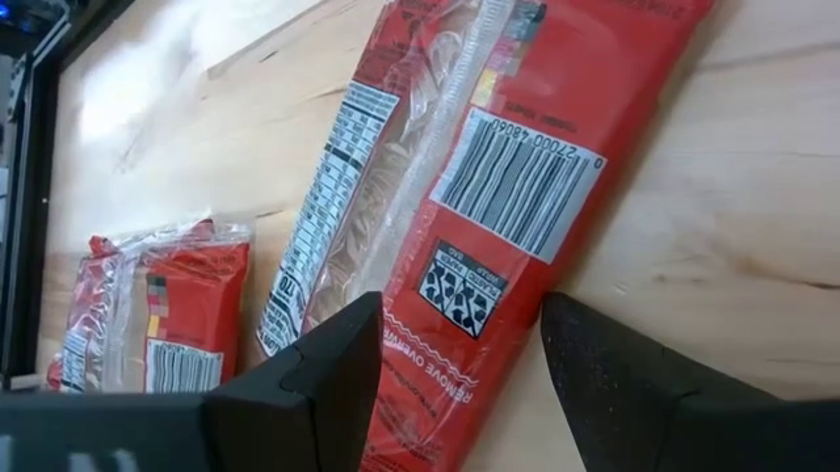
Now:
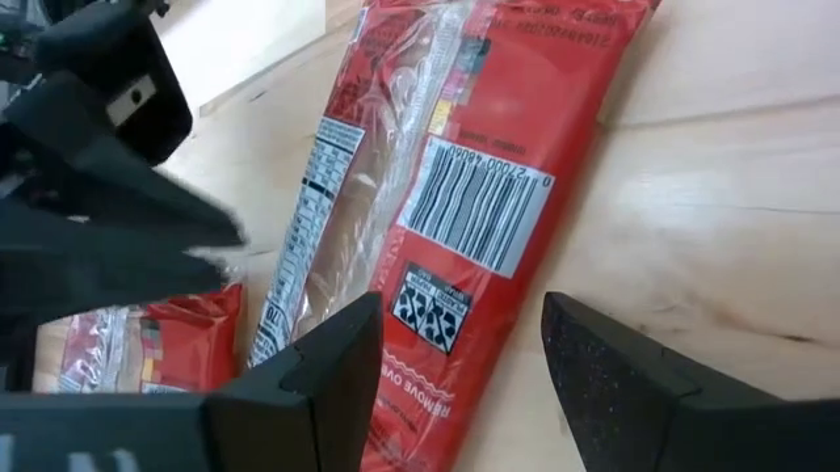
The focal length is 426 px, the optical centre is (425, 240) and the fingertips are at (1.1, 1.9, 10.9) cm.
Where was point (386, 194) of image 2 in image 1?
[419, 167]
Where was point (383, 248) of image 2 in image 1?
[413, 223]
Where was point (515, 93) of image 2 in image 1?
[570, 66]
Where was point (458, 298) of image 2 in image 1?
[492, 281]
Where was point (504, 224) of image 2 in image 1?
[548, 207]
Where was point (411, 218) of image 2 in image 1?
[445, 193]
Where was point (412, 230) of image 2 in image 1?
[446, 206]
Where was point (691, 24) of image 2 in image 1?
out of view
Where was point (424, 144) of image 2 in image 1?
[465, 116]
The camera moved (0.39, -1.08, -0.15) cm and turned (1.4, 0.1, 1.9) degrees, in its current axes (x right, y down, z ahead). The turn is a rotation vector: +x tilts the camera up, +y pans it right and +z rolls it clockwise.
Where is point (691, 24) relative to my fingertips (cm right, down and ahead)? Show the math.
In image 1: out of view, so can't triangulate
Depth by eye ≈ 9.4 cm
Right of the camera = (x − centre x) × depth ÷ focal length = (691 − 425) × 9.4 ÷ 426 = 5.9 cm
Down from the camera = (y − centre y) × depth ÷ focal length = (24 − 240) × 9.4 ÷ 426 = -4.8 cm
Offset = (right, down, depth) − fingertips = (5.9, -4.8, 9.4) − (1.1, 1.9, 10.9) = (4.8, -6.7, -1.5) cm
Between the fingers? no
